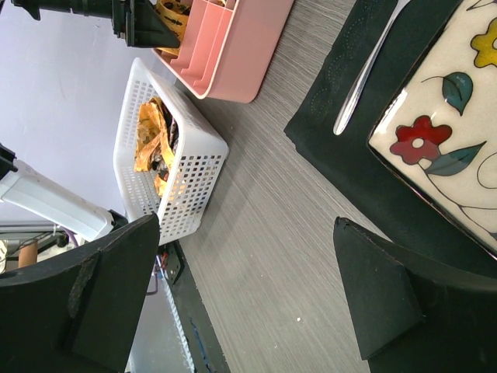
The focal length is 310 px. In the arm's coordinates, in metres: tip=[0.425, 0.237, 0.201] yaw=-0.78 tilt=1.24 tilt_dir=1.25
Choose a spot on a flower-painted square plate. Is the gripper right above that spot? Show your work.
Flower-painted square plate: at (436, 134)
Going straight down, the gripper lands at: (405, 227)
Error right in the image ≈ 0.031 m
Error up in the image ≈ 0.071 m
Image right, in the arm's axes = (cos(yaw), sin(yaw)) = (cos(-0.78), sin(-0.78)) = (0.711, -0.703)
Image up, in the arm's axes = (-sin(yaw), cos(yaw)) = (0.703, 0.711)
Move = error right · image right + error up · image up = 0.031 · (0.711, -0.703) + 0.071 · (0.703, 0.711) = (0.072, 0.029) m
Goal = tip + move = (0.425, 0.237) + (0.072, 0.029) = (0.497, 0.266) m
Length of the move = √(0.072² + 0.029²) = 0.078 m
Lined up (within 0.02 m)? 0.078 ≥ 0.02, so no
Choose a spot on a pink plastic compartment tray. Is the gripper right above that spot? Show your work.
Pink plastic compartment tray: at (230, 40)
Going straight down, the gripper lands at: (405, 227)
Error right in the image ≈ -0.161 m
Error up in the image ≈ 0.222 m
Image right, in the arm's axes = (cos(yaw), sin(yaw)) = (cos(-0.78), sin(-0.78)) = (0.711, -0.703)
Image up, in the arm's axes = (-sin(yaw), cos(yaw)) = (0.703, 0.711)
Move = error right · image right + error up · image up = -0.161 · (0.711, -0.703) + 0.222 · (0.703, 0.711) = (0.042, 0.271) m
Goal = tip + move = (0.425, 0.237) + (0.042, 0.271) = (0.467, 0.508) m
Length of the move = √(0.042² + 0.271²) = 0.274 m
Lined up (within 0.02 m)? 0.274 ≥ 0.02, so no
